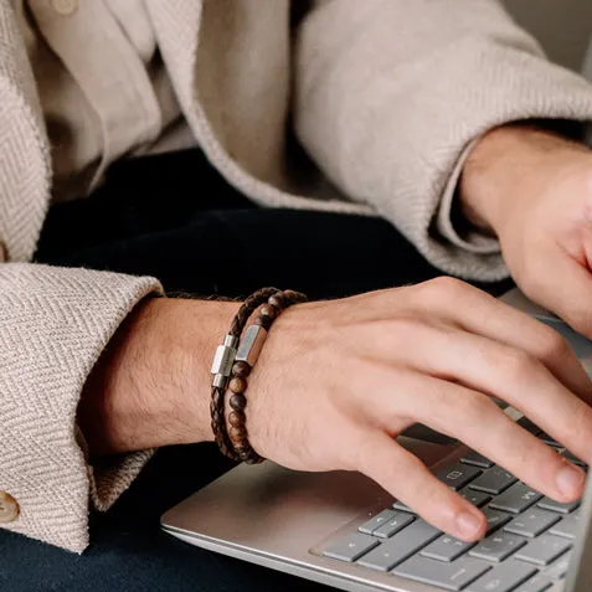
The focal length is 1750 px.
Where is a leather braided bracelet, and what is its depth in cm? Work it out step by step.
Location: (240, 369)
Edges: (221, 452), (263, 288)
Size in the image = sqrt((263 - 221)**2 + (452 - 288)**2) = 169 px
Physical size ~ 7.2 cm
Distance = focal length * physical size / size in the image = 1750 * 7.2 / 169 = 74.6 cm
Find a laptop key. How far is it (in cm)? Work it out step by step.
Location: (442, 571)
Edges: (394, 570), (485, 571)
Size in the image = sqrt((485 - 394)**2 + (571 - 570)**2) = 91 px
Physical size ~ 3.5 cm
Distance = focal length * physical size / size in the image = 1750 * 3.5 / 91 = 67.3 cm
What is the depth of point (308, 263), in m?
0.933
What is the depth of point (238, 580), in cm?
74.2
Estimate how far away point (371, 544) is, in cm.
69.2
